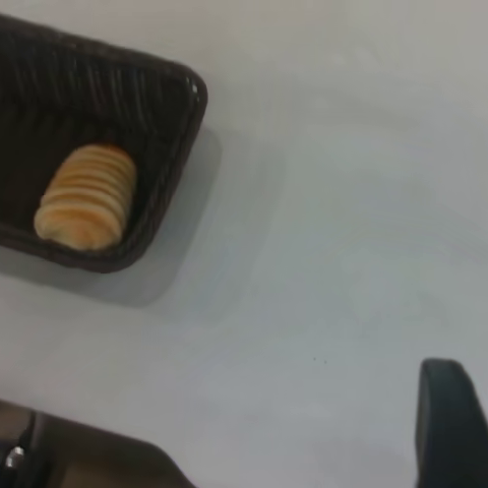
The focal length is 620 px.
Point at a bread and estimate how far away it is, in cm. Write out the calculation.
Pixel: (85, 195)
Endpoints: (49, 183), (129, 210)
Apparent size = √((129 - 49)² + (210 - 183)²) = 84 px
Real size ≈ 6.7 cm
Depth = focal length × real size / apparent size = 620 × 6.7 / 84 = 49.5 cm
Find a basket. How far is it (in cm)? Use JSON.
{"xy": [112, 103], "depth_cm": 59.2}
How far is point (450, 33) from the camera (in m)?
0.69
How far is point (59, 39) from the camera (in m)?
0.54
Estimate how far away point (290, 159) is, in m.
0.63
